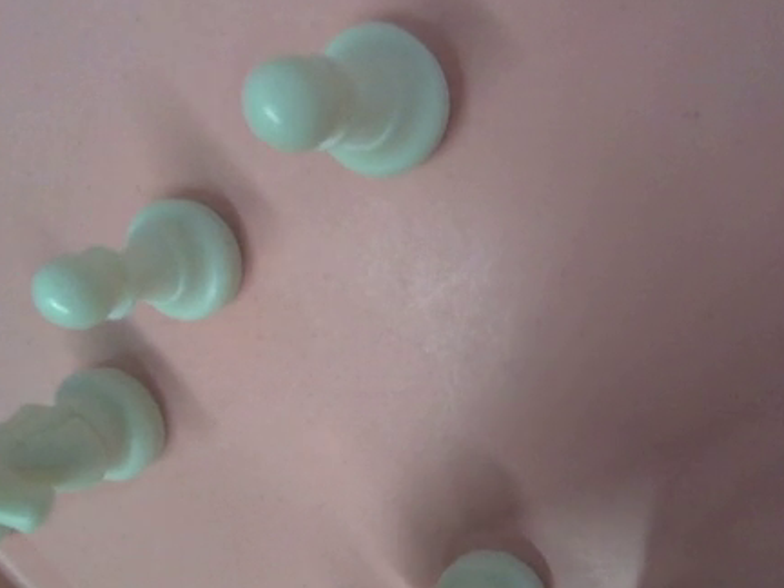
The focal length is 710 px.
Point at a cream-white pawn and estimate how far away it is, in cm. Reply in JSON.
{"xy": [178, 262], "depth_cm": 8.8}
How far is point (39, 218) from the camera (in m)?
0.102
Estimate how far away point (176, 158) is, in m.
0.092
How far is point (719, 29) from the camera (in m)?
0.069
